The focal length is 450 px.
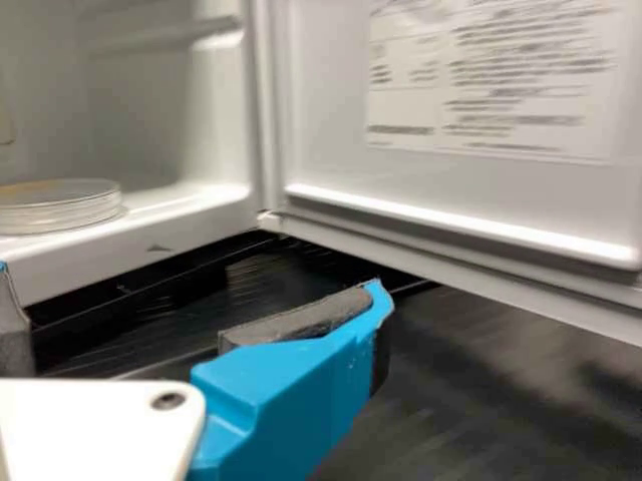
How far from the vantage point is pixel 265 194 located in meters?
0.42

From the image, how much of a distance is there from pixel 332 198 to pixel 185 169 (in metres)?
0.19

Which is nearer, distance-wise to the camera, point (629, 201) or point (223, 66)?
point (629, 201)

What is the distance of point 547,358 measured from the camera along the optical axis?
0.863 feet

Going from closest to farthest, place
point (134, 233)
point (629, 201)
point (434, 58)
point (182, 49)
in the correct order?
point (629, 201) → point (434, 58) → point (134, 233) → point (182, 49)

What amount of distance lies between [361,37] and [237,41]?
0.420ft

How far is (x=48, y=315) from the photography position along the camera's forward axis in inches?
11.46

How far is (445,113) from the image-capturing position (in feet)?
0.84

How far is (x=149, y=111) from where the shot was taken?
47.0 cm

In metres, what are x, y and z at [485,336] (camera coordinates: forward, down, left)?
(0.288, 0.064, -0.107)

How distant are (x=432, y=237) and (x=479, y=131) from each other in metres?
0.07

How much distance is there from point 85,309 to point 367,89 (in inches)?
9.34

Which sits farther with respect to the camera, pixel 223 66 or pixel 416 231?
pixel 223 66

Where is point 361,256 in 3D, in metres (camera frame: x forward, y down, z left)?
(0.337, 0.015, -0.033)

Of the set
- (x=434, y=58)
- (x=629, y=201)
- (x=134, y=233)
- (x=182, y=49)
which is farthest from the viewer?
(x=182, y=49)

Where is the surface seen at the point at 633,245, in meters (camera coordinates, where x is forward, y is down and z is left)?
(0.199, 0.004, -0.139)

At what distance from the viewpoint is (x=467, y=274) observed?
26.9cm

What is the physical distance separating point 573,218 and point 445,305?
0.434 ft

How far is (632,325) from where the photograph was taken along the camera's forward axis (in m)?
0.21

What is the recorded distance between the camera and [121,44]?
0.47m

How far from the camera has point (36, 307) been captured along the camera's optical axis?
0.942ft

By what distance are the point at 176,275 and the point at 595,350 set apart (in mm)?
291

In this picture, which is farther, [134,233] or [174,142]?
[174,142]
